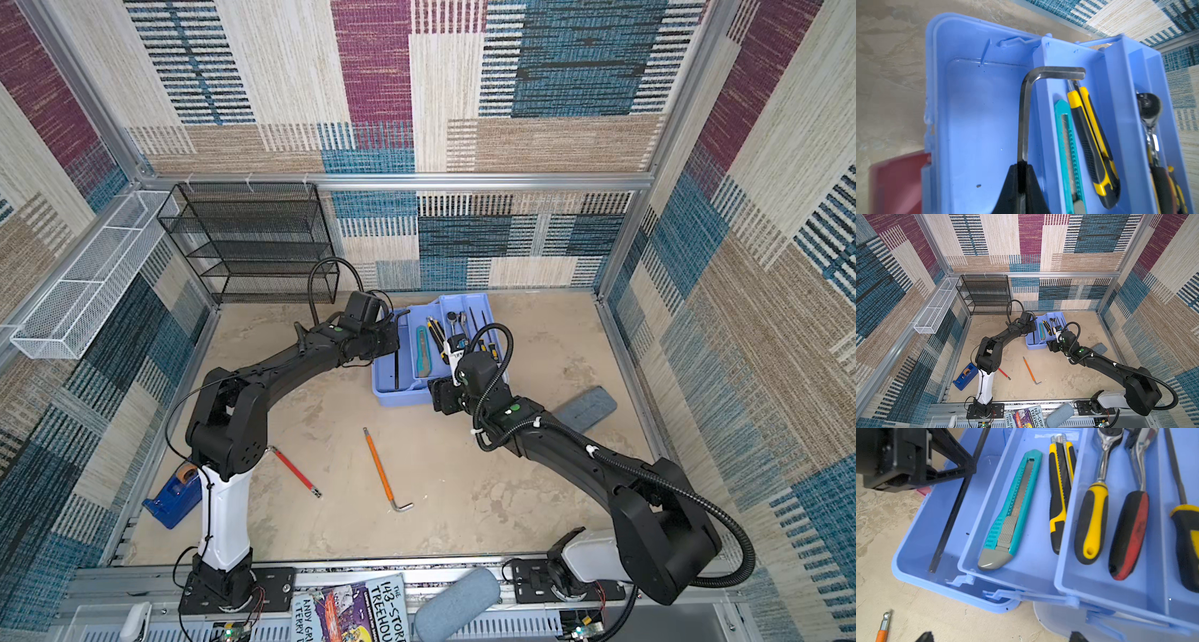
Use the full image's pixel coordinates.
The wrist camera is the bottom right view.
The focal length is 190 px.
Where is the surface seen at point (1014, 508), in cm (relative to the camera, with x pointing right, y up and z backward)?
(-1.6, 2.6, -20.2)

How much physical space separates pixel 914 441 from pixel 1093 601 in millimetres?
159

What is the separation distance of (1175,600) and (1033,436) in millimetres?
230

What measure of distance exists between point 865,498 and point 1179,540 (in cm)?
48.7

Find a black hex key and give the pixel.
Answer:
(952, 513)

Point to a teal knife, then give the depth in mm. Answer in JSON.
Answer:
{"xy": [1011, 511], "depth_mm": 201}

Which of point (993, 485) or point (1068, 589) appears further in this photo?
point (993, 485)

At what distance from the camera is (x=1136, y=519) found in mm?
144

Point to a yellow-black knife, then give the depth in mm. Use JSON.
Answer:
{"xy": [1060, 491], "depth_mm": 205}

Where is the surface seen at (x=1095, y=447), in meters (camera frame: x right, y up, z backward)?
(0.065, 0.080, -0.195)

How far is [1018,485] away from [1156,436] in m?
0.129

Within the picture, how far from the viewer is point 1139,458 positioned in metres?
0.172

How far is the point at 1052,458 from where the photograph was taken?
0.757 feet

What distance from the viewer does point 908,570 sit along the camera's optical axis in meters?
0.206

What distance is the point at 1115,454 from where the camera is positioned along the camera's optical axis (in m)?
0.192

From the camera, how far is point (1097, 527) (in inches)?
5.68

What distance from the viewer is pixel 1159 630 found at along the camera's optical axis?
0.397 feet

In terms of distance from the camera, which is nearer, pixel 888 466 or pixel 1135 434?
pixel 888 466

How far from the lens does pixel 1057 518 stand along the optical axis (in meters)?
0.189
